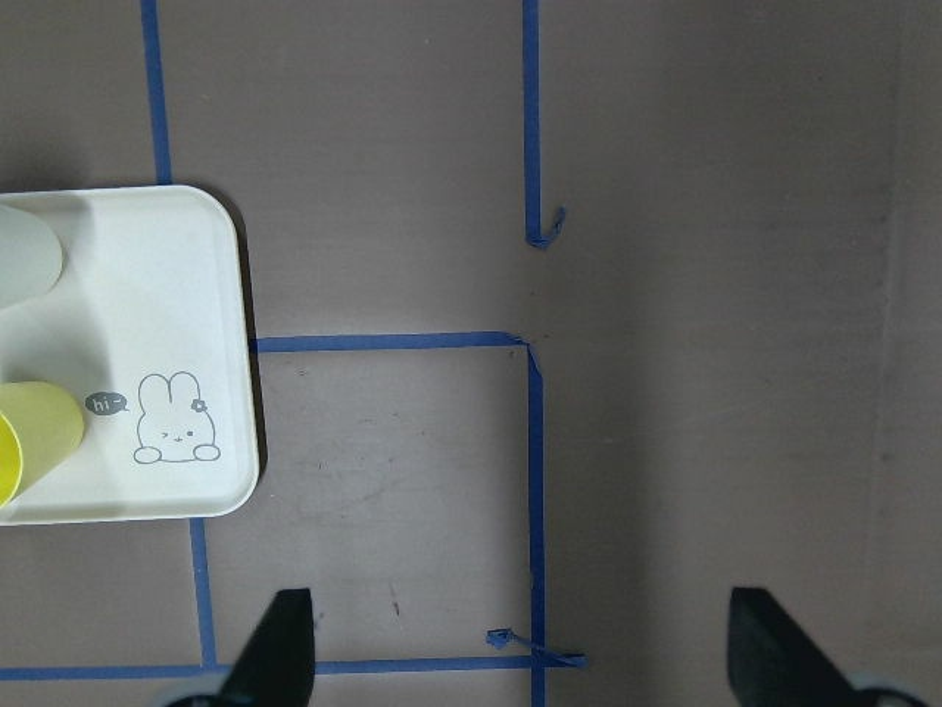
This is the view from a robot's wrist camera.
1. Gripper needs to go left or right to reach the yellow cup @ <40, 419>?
left
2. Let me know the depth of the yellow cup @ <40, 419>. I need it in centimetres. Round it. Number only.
42
